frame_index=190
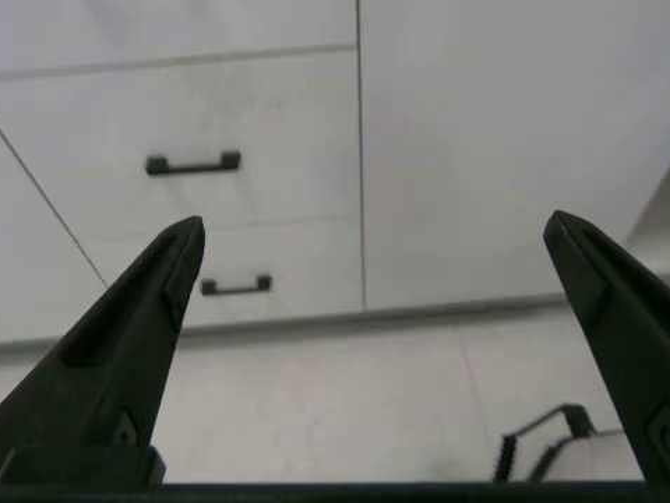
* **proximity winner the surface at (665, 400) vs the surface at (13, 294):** surface at (665, 400)
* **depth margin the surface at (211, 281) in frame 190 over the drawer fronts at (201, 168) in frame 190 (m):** 0.16
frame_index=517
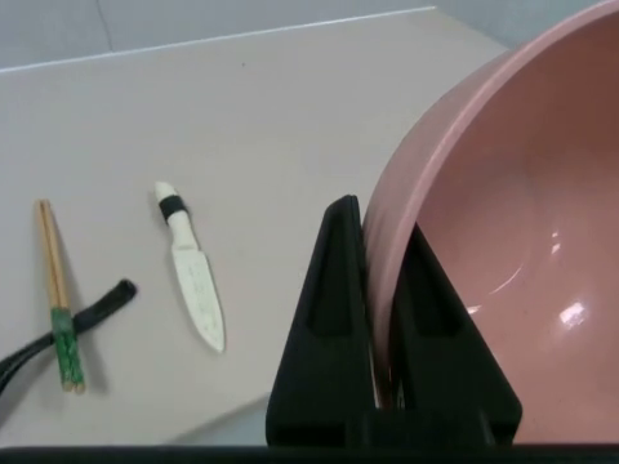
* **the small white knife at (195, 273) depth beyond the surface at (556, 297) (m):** 0.21
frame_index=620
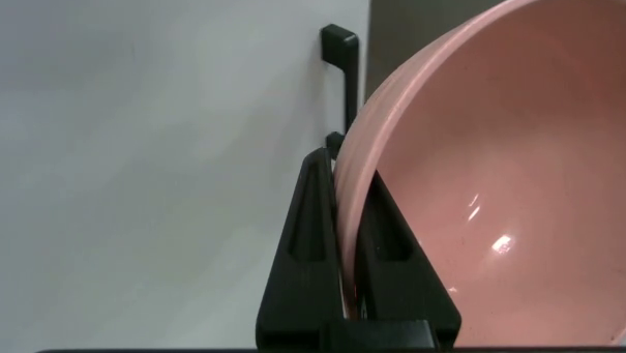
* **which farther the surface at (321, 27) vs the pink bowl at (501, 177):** surface at (321, 27)
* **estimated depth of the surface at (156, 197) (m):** 0.18
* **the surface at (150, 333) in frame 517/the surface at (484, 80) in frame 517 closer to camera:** surface at (484, 80) in frame 517
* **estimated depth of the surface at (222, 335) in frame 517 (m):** 0.33
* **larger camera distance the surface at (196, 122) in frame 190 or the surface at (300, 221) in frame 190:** surface at (300, 221) in frame 190
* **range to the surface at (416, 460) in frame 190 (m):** 0.66
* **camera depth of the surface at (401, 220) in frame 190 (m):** 0.59
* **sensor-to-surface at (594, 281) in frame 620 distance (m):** 0.14
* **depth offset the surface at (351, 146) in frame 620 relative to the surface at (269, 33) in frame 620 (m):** -0.08
